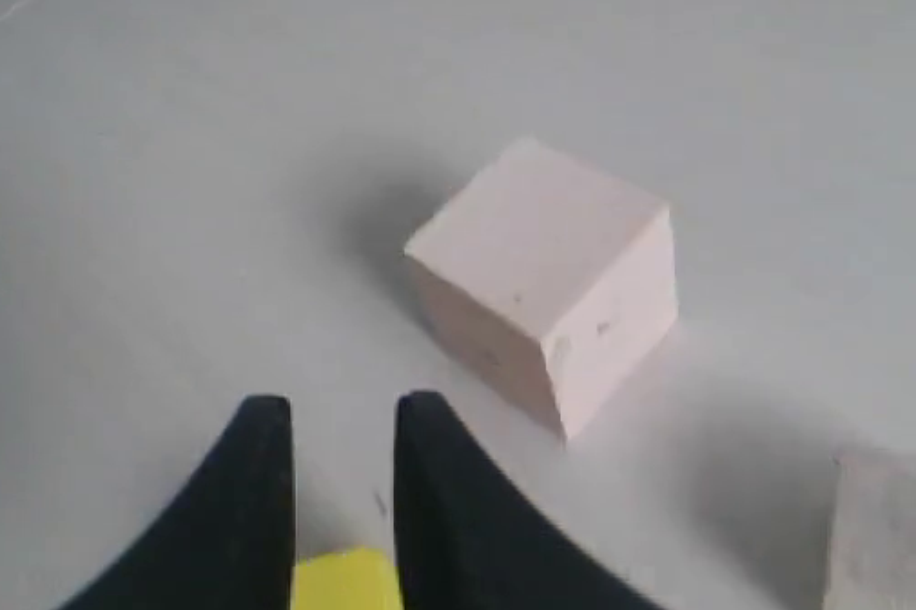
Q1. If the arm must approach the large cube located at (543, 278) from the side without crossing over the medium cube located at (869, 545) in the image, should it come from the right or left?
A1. left

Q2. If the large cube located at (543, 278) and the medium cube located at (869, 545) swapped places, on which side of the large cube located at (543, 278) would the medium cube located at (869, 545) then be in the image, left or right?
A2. left

